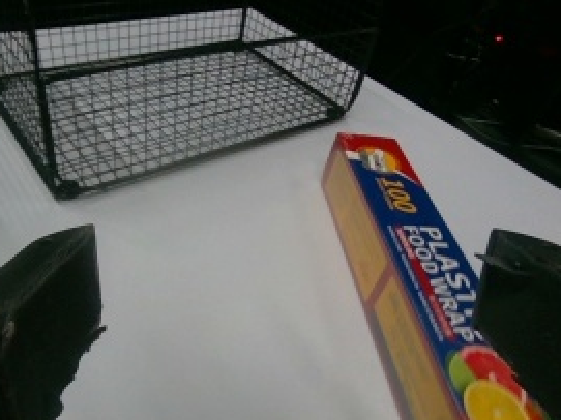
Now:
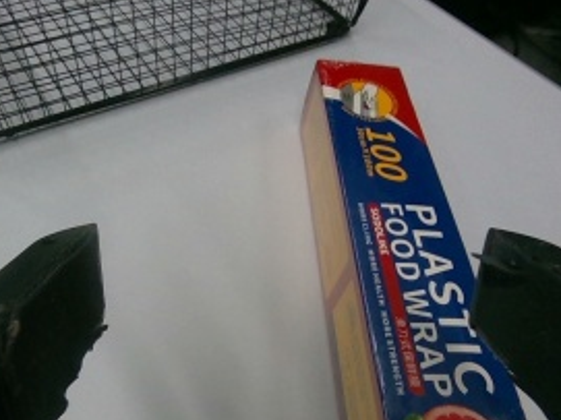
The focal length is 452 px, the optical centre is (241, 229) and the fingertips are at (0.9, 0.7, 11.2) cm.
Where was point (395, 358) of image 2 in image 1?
[433, 319]
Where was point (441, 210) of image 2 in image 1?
[444, 229]
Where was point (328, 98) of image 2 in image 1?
[350, 158]
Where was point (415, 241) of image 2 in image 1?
[430, 249]
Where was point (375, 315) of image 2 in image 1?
[414, 294]
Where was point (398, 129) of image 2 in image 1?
[403, 179]
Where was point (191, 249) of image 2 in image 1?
[254, 270]
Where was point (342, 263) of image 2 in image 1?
[380, 268]
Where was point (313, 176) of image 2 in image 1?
[341, 216]
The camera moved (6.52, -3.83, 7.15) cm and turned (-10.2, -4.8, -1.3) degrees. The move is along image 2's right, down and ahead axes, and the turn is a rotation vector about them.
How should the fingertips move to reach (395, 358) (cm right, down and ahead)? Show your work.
In image 1: (433, 319)
Lens distortion: small
Without the rotation = (433, 319) rotated by (10.2, 4.8, 1.3) degrees = (474, 244)
Shift in y = 244 − 358 = -114 px
Pixels from centre = 244 − 229 = 15 px
Depth = (focal length × move down − pixels from centre × move ahead) / shift = (452 × (-3.83) − 15 × 7.15) / (-114) = (-1731.16 − 107.25) / (-114) = -1838.41 / (-114) = 16.1 cm
Right of the camera = (x − centre x) × depth / focal length = (395 − 241) × 16.1 / 452 = 5.5 cm
Down from the camera = (y − centre y) × depth / focal length = (358 − 229) × 16.1 / 452 = 4.6 cm
Offset = (right, down, depth) − fingertips = (5.5, 4.6, 16.1) − (0.9, 0.7, 11.2) = (4.6, 3.9, 4.9) cm
Between the fingers? no
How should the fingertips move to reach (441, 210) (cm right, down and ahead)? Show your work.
In image 1: (444, 229)
Lens distortion: small
Without the rotation = (444, 229) rotated by (10.2, 4.8, 1.3) degrees = (496, 151)
Shift in y = 151 − 210 = -59 px
Pixels from centre = 151 − 229 = -78 px
Depth = (focal length × move down − pixels from centre × move ahead) / shift = (452 × (-3.83) − (-78) × 7.15) / (-59) = (-1731.16 − (-557.7)) / (-59) = -1173.46 / (-59) = 19.9 cm
Right of the camera = (x − centre x) × depth / focal length = (441 − 241) × 19.9 / 452 = 8.8 cm
Down from the camera = (y − centre y) × depth / focal length = (210 − 229) × 19.9 / 452 = -0.8 cm
Offset = (right, down, depth) − fingertips = (8.8, -0.8, 19.9) − (0.9, 0.7, 11.2) = (7.9, -1.5, 8.7) cm
Between the fingers? no
